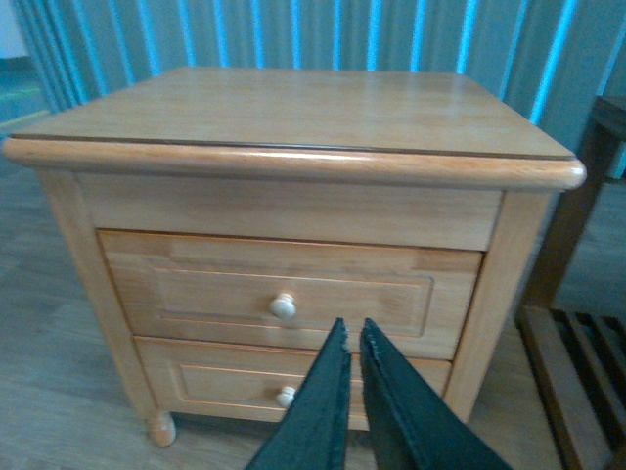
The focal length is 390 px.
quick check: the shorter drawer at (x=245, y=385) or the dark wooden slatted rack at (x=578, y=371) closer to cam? shorter drawer
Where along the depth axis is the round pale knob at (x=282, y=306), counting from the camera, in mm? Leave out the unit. 385
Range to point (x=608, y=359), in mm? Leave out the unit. 691
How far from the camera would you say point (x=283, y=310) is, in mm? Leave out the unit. 387
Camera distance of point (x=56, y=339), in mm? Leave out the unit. 800
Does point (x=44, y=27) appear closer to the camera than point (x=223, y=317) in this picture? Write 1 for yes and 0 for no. 0
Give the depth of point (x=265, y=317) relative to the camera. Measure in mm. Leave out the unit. 418
